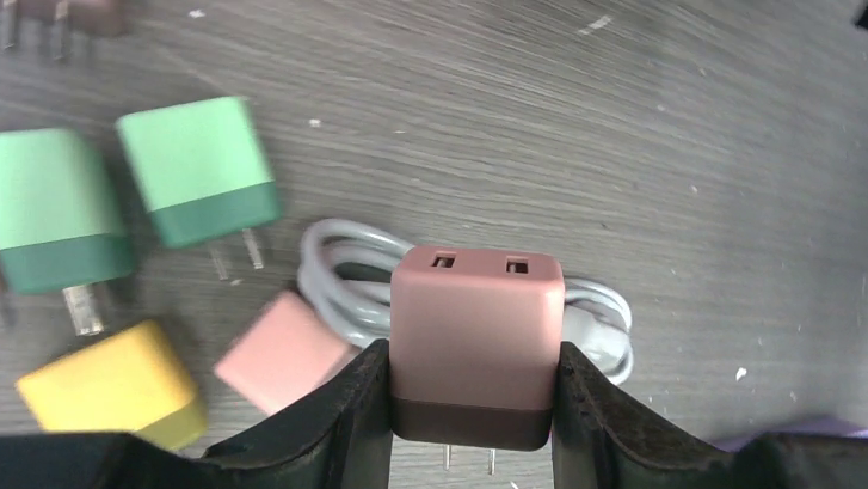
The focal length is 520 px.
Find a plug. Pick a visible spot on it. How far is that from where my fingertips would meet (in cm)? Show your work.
Where the fingertips would meet: at (467, 352), depth ≈ 14.9 cm
Plug: at (45, 194), depth ≈ 14.4 cm
Ahead = object depth - fingertip depth = 14.4 - 14.9 = -0.5 cm
Right of the fingertips ≈ -11.9 cm
Down from the fingertips ≈ -4.5 cm
Distance = sqrt(ahead^2 + right^2 + down^2) = sqrt((-0.5)^2 + (-11.9)^2 + (-4.5)^2) = 12.7 cm
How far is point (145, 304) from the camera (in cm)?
19.0
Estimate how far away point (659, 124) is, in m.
0.296
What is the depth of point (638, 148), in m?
0.291
